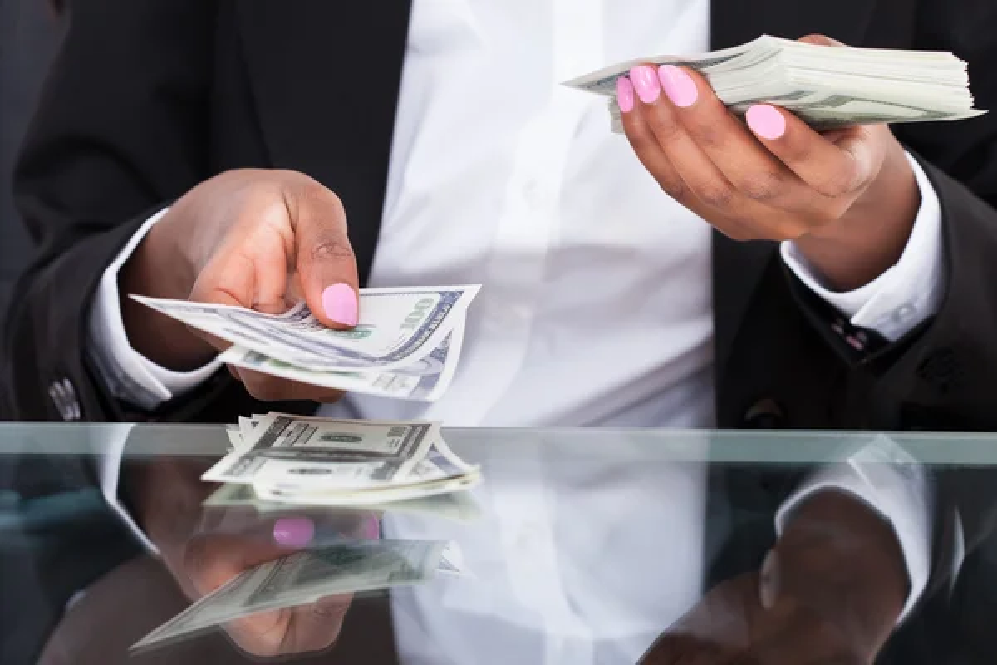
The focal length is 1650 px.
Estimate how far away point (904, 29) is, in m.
0.814
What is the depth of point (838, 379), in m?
0.807
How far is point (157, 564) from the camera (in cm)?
46.3
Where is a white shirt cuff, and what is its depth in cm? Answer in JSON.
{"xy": [120, 351], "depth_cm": 71.5}
